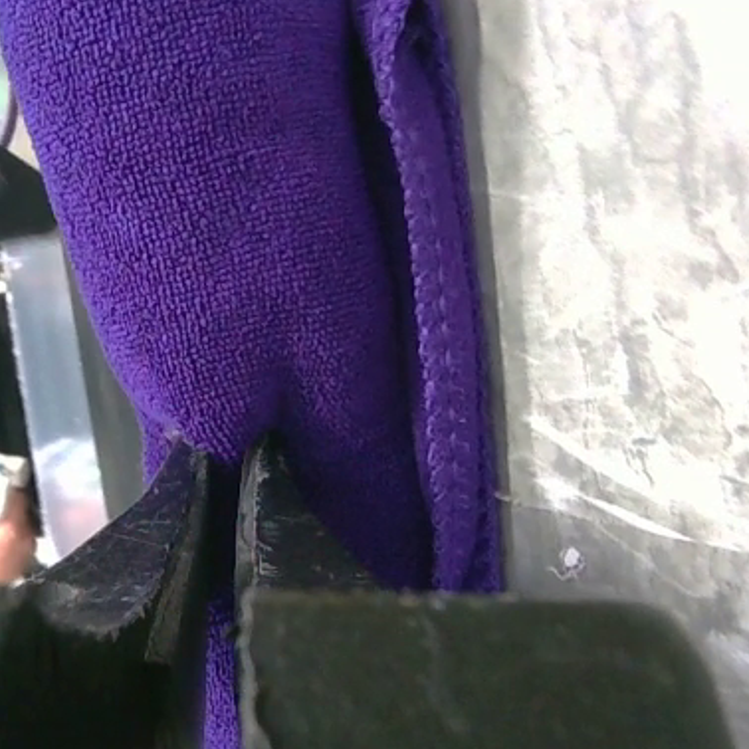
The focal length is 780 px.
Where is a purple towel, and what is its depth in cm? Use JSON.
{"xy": [226, 50], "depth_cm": 11.3}
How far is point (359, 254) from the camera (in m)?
0.13
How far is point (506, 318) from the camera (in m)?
0.12
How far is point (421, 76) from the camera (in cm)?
12.3
